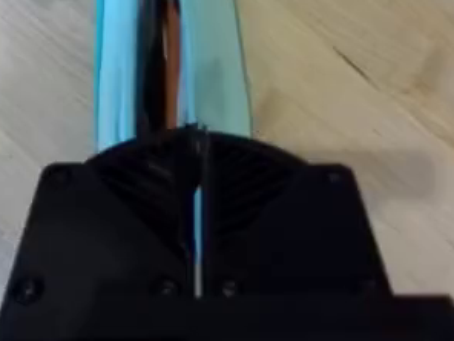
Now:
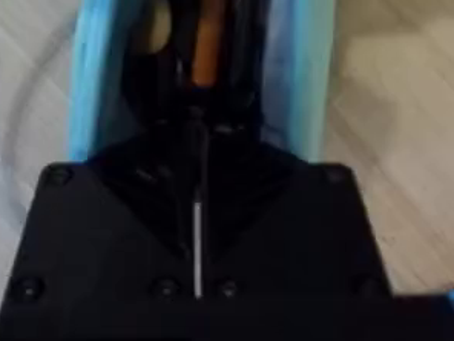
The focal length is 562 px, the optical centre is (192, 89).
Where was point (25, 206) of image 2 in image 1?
hidden
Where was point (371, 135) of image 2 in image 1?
hidden
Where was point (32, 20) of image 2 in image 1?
[47, 144]
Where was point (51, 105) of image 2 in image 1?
hidden
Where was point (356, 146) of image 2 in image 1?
hidden
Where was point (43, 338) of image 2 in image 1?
on the gripper
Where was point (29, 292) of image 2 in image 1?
on the gripper
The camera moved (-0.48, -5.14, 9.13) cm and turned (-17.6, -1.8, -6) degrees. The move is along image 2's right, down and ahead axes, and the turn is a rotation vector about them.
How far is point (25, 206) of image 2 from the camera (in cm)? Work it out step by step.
Match in image 1: hidden, so can't triangulate
Depth ≈ 27.7 cm
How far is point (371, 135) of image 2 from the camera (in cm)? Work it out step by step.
Match in image 1: hidden, so can't triangulate
Depth ≈ 26.2 cm
